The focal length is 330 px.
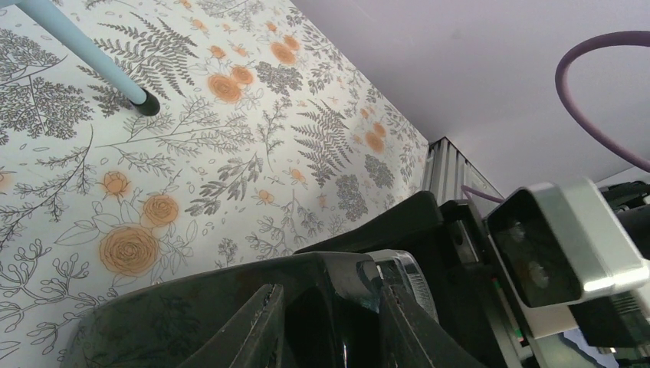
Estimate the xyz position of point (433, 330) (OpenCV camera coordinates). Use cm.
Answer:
(2.1, 2.9, 6.5)

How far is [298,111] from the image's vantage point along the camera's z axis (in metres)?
0.451

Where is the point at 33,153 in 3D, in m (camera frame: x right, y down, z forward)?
(-0.211, -0.021, 0.236)

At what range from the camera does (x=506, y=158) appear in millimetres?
709

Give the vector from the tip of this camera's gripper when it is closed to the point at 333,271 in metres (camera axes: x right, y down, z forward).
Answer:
(0.000, -0.009, 0.001)

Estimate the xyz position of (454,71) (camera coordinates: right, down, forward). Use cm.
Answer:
(24.4, -21.2, 62.9)

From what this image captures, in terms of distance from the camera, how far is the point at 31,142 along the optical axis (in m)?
0.238

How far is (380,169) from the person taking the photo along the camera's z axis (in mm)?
511

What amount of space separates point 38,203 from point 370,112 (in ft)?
1.530

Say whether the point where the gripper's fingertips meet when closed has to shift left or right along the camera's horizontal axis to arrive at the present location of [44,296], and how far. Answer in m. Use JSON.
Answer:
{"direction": "left", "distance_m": 0.177}

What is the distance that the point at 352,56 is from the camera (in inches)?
26.32

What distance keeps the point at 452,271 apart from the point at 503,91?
578 mm

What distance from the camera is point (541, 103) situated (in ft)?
2.027

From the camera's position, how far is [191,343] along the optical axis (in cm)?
12.6

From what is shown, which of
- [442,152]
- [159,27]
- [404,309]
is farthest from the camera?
[442,152]

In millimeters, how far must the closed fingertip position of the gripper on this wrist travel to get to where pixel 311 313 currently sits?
7

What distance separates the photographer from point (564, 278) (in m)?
0.115

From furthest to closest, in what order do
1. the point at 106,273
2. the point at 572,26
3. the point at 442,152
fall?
the point at 442,152, the point at 572,26, the point at 106,273

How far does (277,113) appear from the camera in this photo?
0.422 m

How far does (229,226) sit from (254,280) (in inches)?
8.19

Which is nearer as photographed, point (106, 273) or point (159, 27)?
point (106, 273)

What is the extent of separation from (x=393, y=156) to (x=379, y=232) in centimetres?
40.7

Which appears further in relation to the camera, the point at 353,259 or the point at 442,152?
the point at 442,152

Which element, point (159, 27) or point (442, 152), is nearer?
point (159, 27)

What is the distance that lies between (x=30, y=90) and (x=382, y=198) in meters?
0.394

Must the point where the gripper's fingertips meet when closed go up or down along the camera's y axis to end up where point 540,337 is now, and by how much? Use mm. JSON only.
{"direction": "down", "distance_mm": 36}

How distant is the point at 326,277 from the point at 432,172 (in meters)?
0.580
